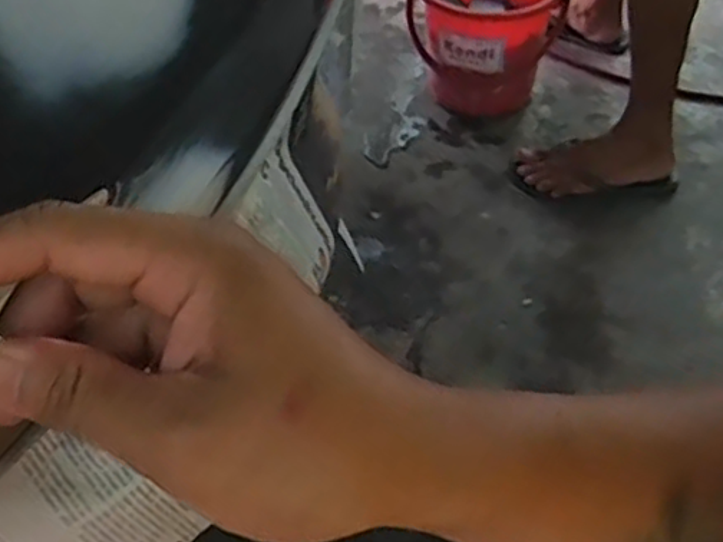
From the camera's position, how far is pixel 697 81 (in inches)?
60.02

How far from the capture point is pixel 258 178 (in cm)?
43.1

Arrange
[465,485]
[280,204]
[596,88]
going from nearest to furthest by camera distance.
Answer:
[465,485], [280,204], [596,88]

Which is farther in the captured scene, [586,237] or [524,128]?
[524,128]

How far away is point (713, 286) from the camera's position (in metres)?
1.159

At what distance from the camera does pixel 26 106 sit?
0.834 feet

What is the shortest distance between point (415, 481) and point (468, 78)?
1.263 m

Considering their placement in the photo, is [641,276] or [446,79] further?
[446,79]

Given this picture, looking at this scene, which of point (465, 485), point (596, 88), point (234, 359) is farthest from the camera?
point (596, 88)

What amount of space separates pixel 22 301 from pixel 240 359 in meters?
0.074

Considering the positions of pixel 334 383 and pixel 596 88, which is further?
pixel 596 88

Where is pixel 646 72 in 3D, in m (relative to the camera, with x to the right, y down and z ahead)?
(0.495, -0.345, 1.380)

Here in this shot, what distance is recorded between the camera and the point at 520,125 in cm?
144.2

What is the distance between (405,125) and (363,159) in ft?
0.433

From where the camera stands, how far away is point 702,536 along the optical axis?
285 millimetres

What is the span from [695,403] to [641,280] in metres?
0.890

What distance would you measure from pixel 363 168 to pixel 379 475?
1165 millimetres

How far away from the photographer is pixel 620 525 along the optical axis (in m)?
0.272

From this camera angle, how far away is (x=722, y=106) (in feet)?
4.798

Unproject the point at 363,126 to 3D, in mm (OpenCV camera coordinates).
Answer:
(5, -270, 1497)

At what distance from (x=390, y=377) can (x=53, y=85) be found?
0.145 m

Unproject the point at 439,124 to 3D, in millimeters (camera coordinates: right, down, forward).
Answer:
(145, -271, 1475)

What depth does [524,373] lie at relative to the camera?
110.8 cm
